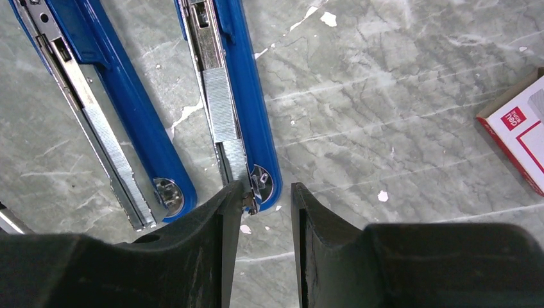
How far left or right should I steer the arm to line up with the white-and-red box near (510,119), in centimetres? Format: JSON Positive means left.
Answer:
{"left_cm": -13.3}
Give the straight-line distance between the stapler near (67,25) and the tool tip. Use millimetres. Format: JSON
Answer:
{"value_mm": 128}
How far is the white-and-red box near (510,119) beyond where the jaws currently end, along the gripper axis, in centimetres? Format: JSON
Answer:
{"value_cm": 2.9}
